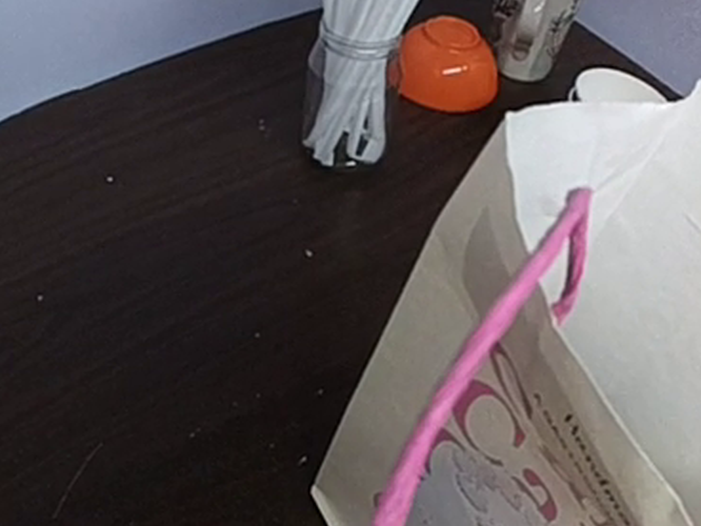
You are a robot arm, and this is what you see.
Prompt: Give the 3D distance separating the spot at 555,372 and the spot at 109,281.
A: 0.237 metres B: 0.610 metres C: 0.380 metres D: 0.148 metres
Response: C

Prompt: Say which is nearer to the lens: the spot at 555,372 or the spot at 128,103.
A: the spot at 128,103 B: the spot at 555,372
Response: B

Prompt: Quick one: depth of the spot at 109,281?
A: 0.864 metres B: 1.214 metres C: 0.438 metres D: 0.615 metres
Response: C

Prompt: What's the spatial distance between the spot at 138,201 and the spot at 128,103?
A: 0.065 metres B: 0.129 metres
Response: B

